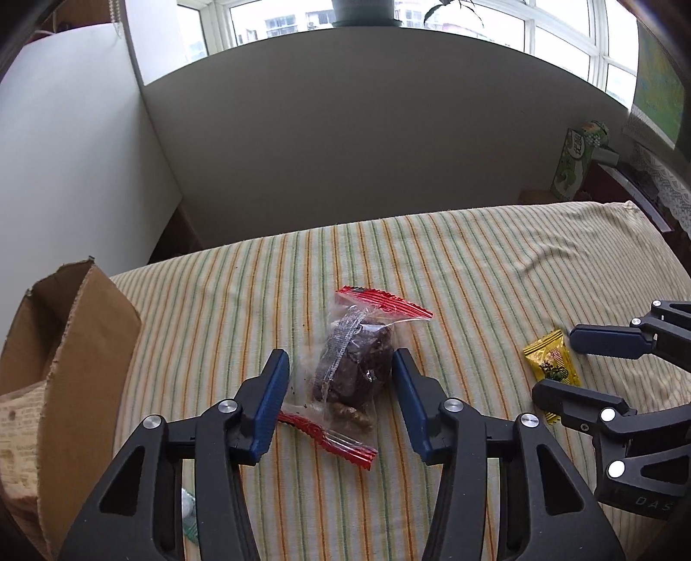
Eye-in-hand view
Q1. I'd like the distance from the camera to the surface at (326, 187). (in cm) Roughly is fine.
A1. 60 cm

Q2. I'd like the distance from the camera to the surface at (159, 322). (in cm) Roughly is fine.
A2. 16 cm

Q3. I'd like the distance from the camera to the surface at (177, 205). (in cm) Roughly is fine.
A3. 54 cm

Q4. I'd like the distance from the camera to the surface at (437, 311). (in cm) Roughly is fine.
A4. 14 cm

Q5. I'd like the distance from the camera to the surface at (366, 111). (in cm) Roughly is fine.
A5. 47 cm

